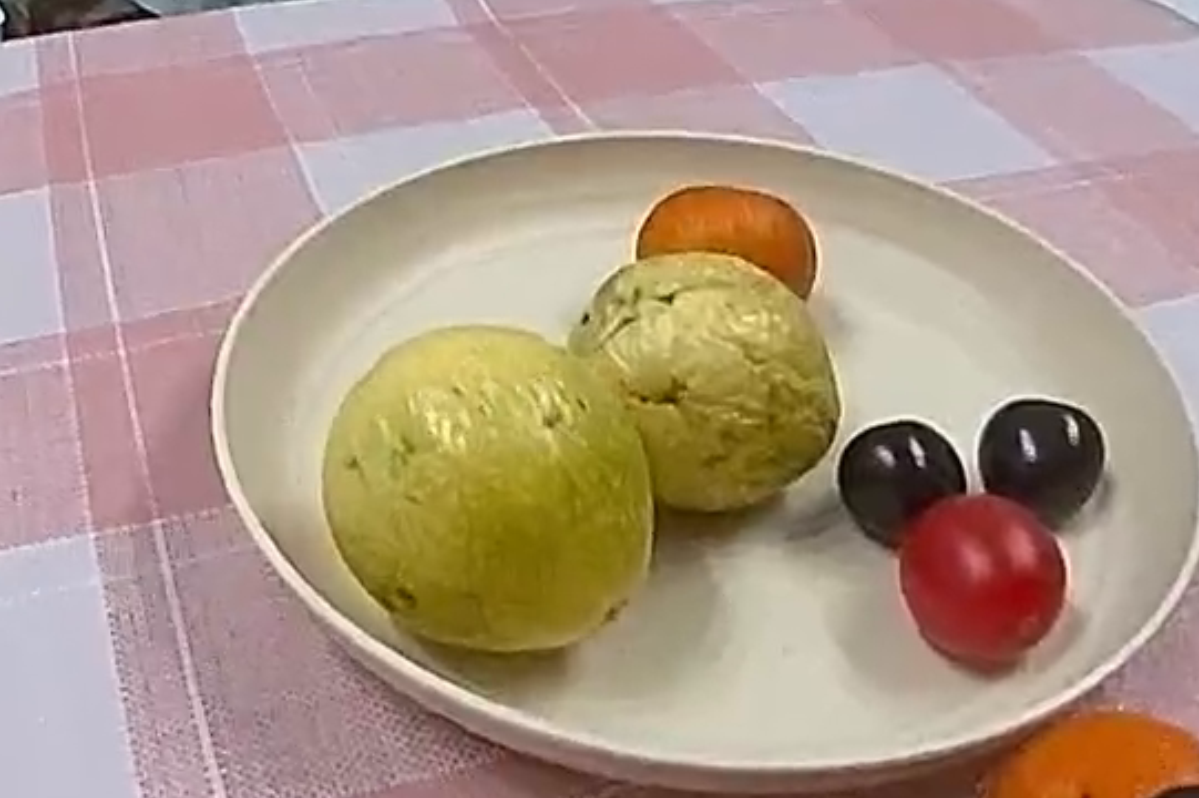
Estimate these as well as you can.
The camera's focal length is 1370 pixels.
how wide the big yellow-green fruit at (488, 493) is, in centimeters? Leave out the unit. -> 5.3
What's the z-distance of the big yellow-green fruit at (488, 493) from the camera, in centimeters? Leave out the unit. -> 20.5
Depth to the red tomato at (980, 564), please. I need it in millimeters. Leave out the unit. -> 221
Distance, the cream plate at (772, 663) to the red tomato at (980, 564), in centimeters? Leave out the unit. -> 4.0
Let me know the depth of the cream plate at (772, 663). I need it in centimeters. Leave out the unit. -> 23.2
